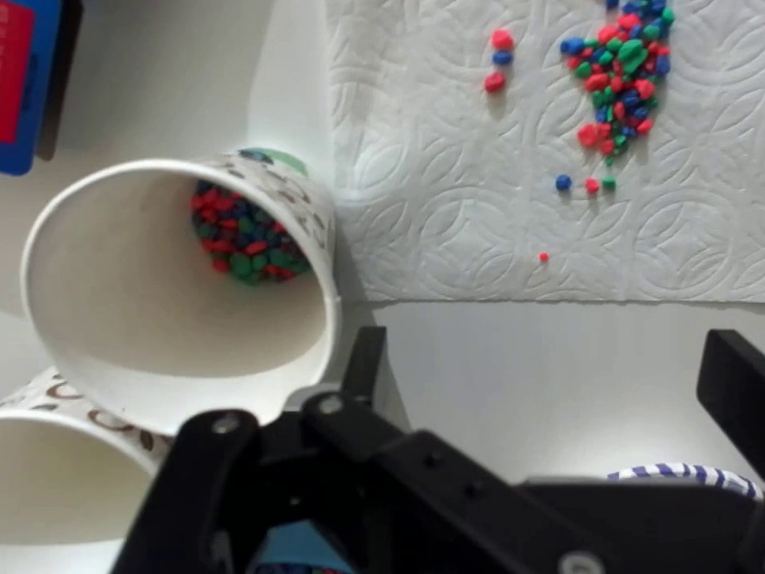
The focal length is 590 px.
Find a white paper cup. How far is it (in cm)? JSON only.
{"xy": [178, 341], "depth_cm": 22.3}
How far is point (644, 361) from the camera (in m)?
0.32
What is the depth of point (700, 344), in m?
0.31
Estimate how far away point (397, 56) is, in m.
0.26
